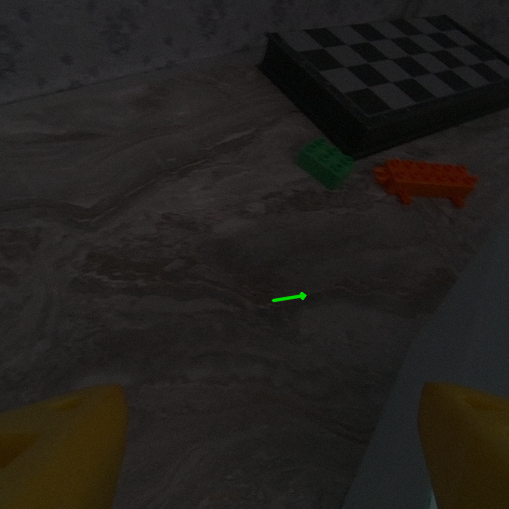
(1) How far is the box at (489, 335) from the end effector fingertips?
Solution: 10.9 centimeters
